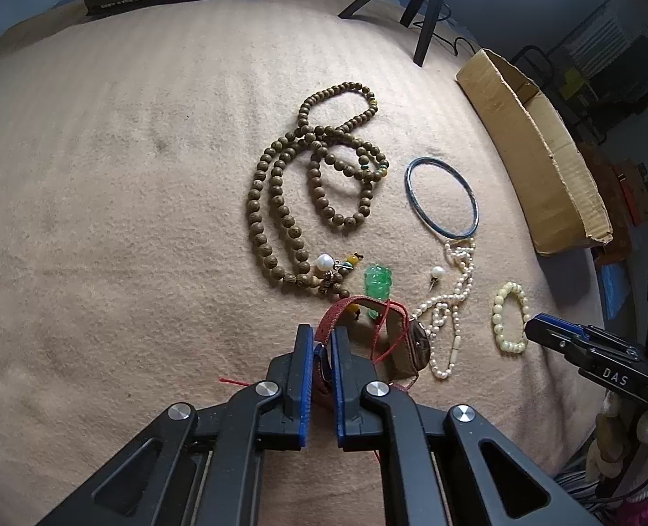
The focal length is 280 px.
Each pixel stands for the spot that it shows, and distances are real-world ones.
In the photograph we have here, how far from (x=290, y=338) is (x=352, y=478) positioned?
90mm

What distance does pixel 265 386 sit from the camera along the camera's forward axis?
7.5 cm

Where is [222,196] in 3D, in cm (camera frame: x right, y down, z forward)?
(-5.6, -3.7, 14.5)

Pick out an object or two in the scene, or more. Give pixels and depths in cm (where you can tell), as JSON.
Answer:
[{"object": "pearl necklace", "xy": [452, 298]}, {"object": "green pendant", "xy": [377, 288], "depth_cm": 15.7}, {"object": "wristwatch", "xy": [417, 347], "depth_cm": 13.4}, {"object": "pearl earring", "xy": [435, 275], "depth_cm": 16.9}, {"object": "dark bangle", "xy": [441, 196]}]

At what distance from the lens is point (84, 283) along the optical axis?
0.107 meters

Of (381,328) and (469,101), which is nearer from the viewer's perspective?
(381,328)

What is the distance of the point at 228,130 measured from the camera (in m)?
0.157

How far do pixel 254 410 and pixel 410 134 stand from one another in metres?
0.224

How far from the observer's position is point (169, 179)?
13.7cm

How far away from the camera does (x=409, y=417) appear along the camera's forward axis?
62 mm

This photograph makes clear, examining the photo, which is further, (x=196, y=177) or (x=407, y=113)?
(x=407, y=113)

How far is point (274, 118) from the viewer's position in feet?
0.561

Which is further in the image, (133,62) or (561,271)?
(561,271)

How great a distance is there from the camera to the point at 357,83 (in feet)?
0.663

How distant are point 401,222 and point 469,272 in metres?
0.064

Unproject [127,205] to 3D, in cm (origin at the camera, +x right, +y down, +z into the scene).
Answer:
(-10.8, -3.2, 12.5)

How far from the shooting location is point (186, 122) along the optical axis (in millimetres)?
150

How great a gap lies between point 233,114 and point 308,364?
16.1 centimetres
